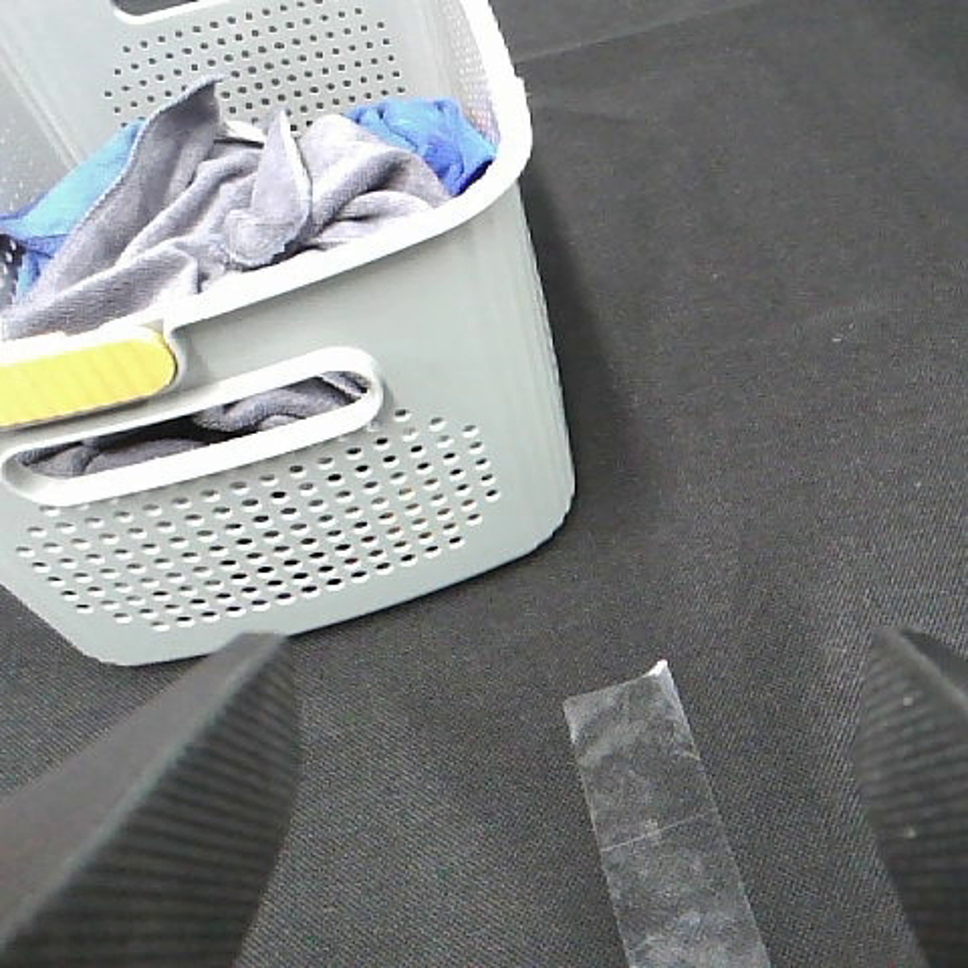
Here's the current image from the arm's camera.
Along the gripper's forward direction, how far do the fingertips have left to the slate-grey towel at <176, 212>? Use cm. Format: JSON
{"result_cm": 36}
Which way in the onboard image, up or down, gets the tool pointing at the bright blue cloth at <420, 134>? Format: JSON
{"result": "up"}
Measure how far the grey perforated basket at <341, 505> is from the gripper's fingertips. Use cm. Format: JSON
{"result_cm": 25}
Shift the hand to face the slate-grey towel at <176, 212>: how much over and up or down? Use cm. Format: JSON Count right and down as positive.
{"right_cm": -18, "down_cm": -1}
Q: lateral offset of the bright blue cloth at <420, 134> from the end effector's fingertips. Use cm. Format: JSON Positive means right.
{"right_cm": -7}
